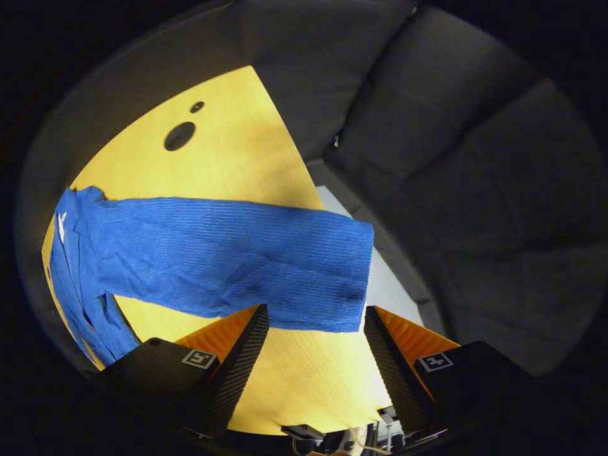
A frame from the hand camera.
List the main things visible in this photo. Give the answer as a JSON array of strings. ["blue garment", "light wooden table", "gripper fingers", "dark padded surround", "cables"]
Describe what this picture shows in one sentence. A wide-angle view from a gripper shows a blue ribbed garment laid out on a light wooden table, with dark padded material around it.
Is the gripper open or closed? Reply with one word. Open
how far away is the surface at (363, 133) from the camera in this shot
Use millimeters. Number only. 572
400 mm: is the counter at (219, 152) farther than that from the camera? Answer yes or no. No.
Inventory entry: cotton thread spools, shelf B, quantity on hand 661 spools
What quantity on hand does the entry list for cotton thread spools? 661 spools
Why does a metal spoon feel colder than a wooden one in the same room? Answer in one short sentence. Metal conducts heat away from your hand faster than wood does.
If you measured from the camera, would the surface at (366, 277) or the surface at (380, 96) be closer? surface at (366, 277)
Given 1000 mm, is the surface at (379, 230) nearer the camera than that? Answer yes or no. Yes.
